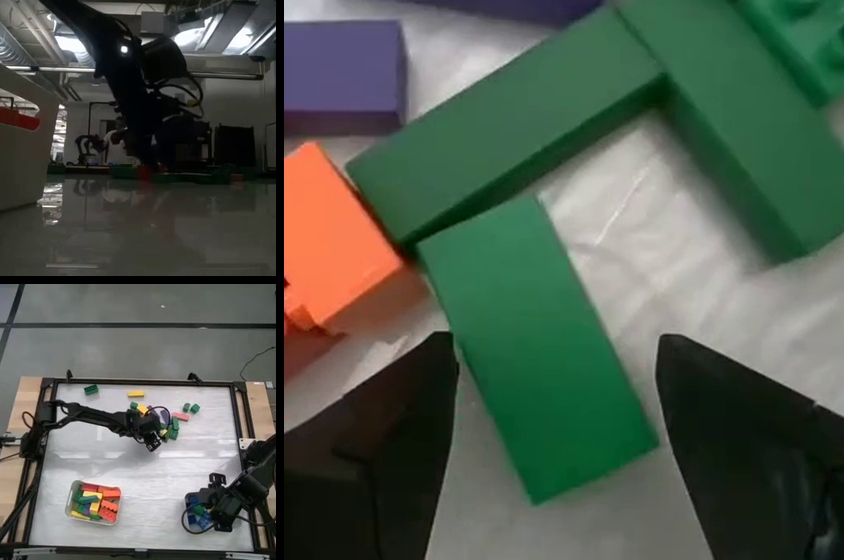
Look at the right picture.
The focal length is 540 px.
Does the long green block at 534,350 fit in 67 millimetres of space side to side? Return a boolean.
True
The length of the long green block at 534,350 is what? (in millimeters) Tell me briefly.
I make the long green block at 534,350 about 61 millimetres.
Compute the depth of the orange block at 318,236 in camera coordinates. (in millimeters) Tell me briefly.
It's roughly 103 millimetres from the lens.
